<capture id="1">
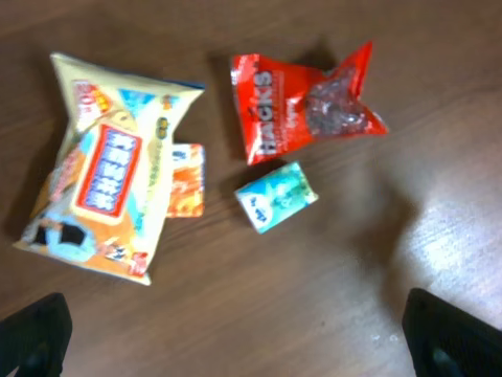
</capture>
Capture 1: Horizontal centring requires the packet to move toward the right.
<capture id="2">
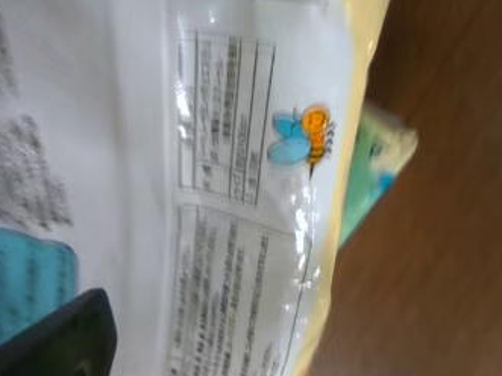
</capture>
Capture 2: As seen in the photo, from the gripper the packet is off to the left.
